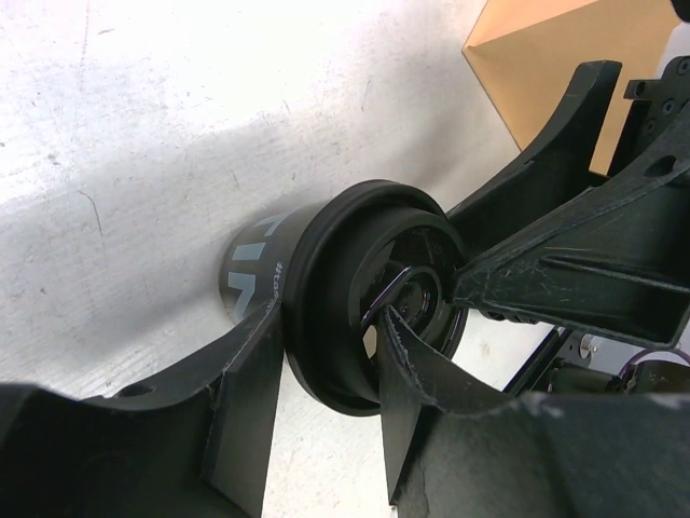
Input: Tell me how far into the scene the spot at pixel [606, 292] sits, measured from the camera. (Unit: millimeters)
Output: The camera is 159 mm from the spot at pixel [606, 292].
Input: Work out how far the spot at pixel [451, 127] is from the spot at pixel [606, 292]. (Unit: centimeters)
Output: I'd say 20 cm.
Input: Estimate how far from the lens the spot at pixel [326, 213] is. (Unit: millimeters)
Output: Close to 140 mm.
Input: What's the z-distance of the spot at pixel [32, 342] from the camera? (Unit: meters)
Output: Close to 0.17 m.
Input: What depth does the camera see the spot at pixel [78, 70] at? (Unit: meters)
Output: Maybe 0.17 m.
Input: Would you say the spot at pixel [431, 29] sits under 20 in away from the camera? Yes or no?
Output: yes
